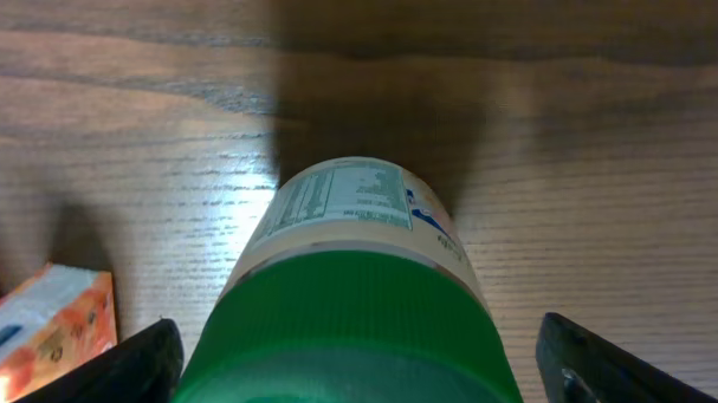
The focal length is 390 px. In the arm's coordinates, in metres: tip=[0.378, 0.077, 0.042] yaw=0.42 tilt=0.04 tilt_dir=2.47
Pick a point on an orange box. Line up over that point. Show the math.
Orange box: at (46, 330)
Where the gripper would land: (355, 250)
Error right in the picture ≈ -0.099 m
Error up in the picture ≈ -0.014 m
Picture right, in the arm's axes = (cos(yaw), sin(yaw)) = (cos(0.42), sin(0.42)) = (0.913, 0.408)
Picture up, in the arm's axes = (-sin(yaw), cos(yaw)) = (-0.408, 0.913)
Move = error right × picture right + error up × picture up = -0.099 × (0.913, 0.408) + (-0.014) × (-0.408, 0.913) = (-0.085, -0.053) m
New position = tip + move = (0.378, 0.077) + (-0.085, -0.053) = (0.293, 0.024) m
Length of the move = √((-0.085)² + (-0.053)²) = 0.100 m
Lined up before the move (within 0.02 m)? 0.100 ≥ 0.02, so no
